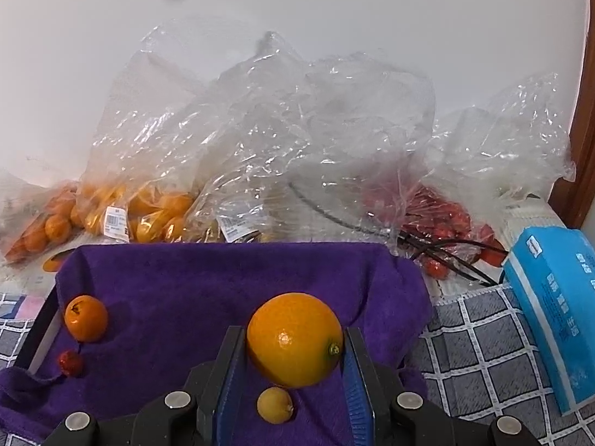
1. Suppose the robot picks up the large orange near <294, 334>, then the blue tissue pack. Which way does its hand move between the picks, right or left?
right
2. I want a half-size crop that excludes the part of the purple towel near <173, 299>. Which half do I discard, right or left?
left
3. If the robot was trying to centre the blue tissue pack, did its aim overshoot to the left?
yes
4. Suppose scene points in front of the lens get negative z values. Which object's z is the maximum of the two, the blue tissue pack or the large orange near <294, 334>?
the large orange
5. Dragging both straight at the camera, does the large orange near <294, 334> reach it after the blue tissue pack?
no
6. If the purple towel near <173, 299> were shoved to the left across the picture, would it head toward the edge or the middle?
the edge
